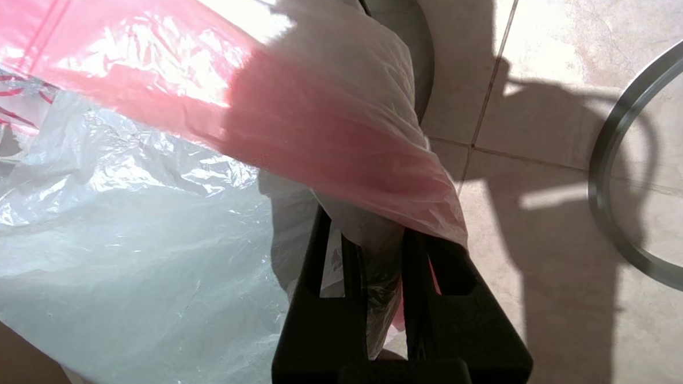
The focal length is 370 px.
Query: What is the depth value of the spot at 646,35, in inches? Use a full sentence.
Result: The distance from the camera to the spot at 646,35 is 10.7 in.
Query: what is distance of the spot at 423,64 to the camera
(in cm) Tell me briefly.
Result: The depth of the spot at 423,64 is 32.1 cm.
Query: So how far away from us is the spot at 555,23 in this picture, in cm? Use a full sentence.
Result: In camera coordinates, the spot at 555,23 has a depth of 28.7 cm.
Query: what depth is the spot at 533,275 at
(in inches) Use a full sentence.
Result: The camera is separated from the spot at 533,275 by 15.4 in.
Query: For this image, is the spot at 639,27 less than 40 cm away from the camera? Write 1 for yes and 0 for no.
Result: 1
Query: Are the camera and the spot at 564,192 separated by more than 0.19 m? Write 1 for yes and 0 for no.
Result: 1
